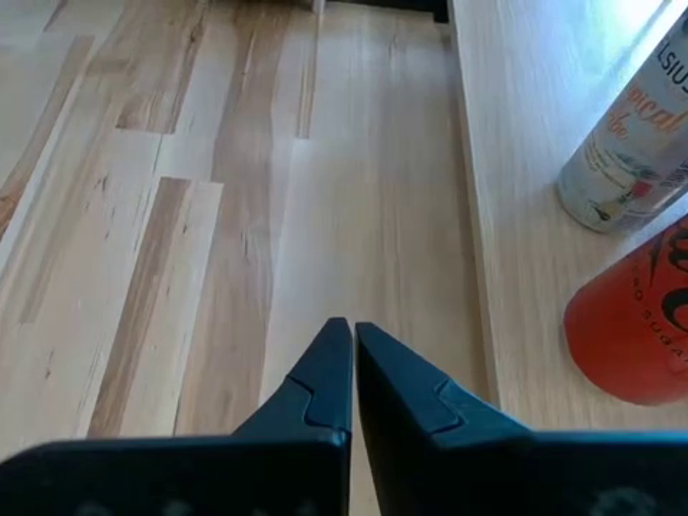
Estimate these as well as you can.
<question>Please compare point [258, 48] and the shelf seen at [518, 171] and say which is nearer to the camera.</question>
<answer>the shelf seen at [518, 171]</answer>
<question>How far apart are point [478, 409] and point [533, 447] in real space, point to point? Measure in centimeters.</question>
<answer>approx. 3.0 cm</answer>
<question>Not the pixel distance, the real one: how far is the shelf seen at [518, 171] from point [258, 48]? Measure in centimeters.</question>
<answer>approx. 24.0 cm</answer>
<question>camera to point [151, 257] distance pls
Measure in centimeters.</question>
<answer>approx. 28.9 cm</answer>
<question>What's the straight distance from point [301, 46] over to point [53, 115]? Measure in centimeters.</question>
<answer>approx. 20.6 cm</answer>
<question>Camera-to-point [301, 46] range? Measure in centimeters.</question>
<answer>approx. 39.9 cm</answer>
